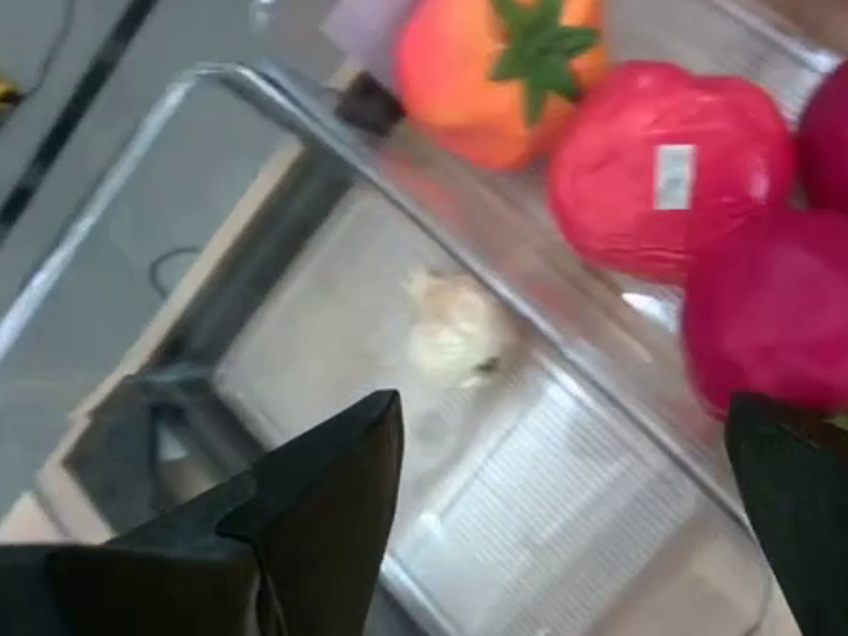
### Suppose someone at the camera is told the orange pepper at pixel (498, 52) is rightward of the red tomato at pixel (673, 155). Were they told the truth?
no

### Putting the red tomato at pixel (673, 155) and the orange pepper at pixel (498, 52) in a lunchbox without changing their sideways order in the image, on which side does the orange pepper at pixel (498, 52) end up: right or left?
left

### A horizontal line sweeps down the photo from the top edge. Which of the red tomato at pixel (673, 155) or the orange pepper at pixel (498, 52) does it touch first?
the orange pepper

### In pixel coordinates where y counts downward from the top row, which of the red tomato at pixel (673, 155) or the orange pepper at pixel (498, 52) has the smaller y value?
the orange pepper

